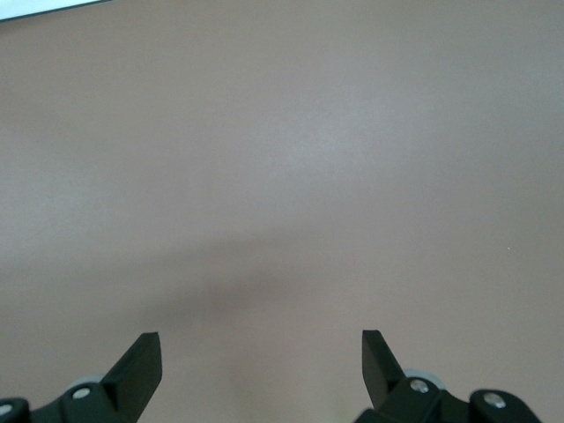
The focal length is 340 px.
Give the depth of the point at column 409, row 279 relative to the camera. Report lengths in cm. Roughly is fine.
About 65 cm
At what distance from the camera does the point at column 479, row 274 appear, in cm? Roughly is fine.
About 65 cm
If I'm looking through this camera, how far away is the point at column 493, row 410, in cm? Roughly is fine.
About 9 cm
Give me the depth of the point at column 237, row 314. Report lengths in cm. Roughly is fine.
About 66 cm
